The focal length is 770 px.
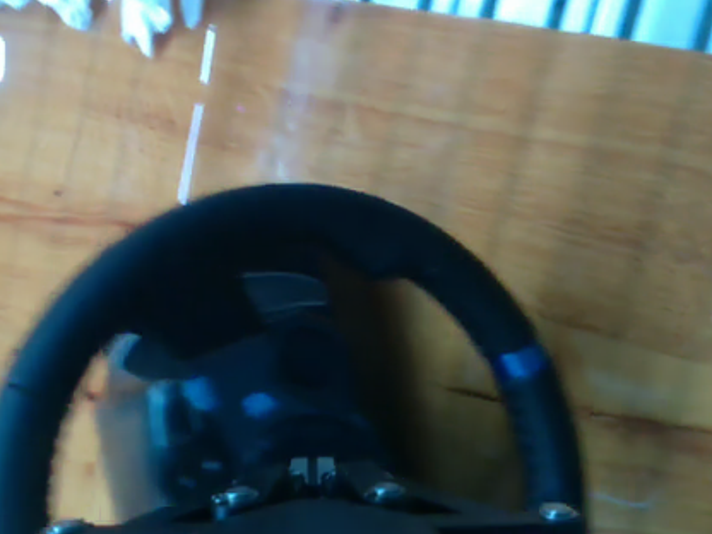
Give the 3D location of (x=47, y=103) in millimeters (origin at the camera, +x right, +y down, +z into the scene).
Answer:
(-246, -130, 606)

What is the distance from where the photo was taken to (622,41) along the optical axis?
0.45 metres

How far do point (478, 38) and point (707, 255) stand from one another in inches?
7.20

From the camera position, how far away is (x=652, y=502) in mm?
448

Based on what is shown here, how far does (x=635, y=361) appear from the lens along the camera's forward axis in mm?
449

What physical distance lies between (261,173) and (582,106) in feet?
0.71

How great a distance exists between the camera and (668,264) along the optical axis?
17.33 inches

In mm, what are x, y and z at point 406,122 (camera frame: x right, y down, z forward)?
(32, -93, 495)

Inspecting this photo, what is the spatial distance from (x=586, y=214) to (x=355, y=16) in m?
0.20

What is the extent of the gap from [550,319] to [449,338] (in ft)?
0.20

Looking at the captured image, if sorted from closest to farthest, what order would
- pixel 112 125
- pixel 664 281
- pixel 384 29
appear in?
pixel 664 281
pixel 384 29
pixel 112 125

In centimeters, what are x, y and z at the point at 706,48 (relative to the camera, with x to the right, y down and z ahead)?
(19.0, -11.9, 42.9)

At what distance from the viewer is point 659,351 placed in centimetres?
44.4

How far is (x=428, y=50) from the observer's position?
488 millimetres

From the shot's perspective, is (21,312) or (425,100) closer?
(425,100)

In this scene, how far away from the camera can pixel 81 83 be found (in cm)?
59.3

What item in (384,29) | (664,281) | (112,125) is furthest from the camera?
(112,125)

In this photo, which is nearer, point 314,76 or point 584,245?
point 584,245

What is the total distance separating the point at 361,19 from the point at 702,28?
7.93 inches

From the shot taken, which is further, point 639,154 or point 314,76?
point 314,76

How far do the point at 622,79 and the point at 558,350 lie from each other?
0.16 meters

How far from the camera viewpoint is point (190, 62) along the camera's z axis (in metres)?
0.56

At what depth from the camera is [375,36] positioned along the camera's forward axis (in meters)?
0.50
